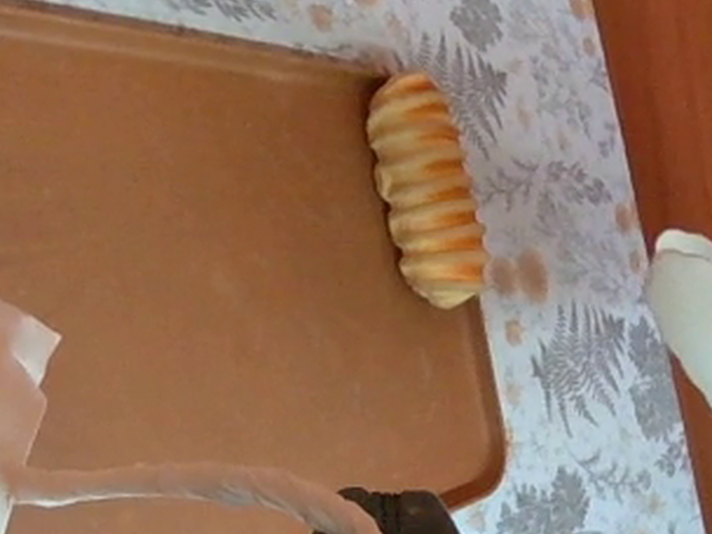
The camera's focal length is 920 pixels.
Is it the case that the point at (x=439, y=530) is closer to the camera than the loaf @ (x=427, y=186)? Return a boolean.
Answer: true
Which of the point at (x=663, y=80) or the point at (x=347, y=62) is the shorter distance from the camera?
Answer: the point at (x=347, y=62)
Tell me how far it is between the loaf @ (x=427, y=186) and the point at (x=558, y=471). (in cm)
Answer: Close to 24.2 centimetres.
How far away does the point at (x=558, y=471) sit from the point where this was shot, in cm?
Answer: Estimated at 65.2 centimetres.
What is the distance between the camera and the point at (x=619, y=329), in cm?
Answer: I'd estimate 76.6 centimetres.
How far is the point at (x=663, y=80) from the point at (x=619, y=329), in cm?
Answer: ~26.9 centimetres
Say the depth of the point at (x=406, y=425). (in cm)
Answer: The depth is 53.7 centimetres.
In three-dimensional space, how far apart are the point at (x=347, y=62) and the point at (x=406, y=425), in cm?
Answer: Around 22.5 centimetres.
